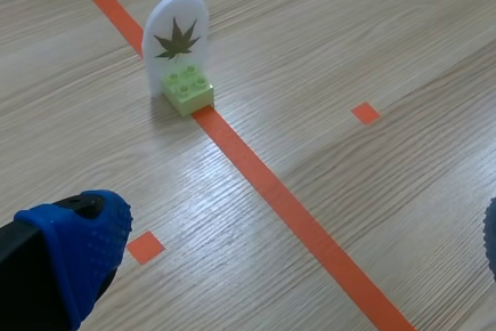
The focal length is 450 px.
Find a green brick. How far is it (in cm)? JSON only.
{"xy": [186, 88], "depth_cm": 36.3}
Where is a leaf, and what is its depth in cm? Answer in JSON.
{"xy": [179, 45], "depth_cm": 35.3}
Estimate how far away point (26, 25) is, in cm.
42.2
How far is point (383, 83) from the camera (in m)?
0.41
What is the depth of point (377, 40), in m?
0.44
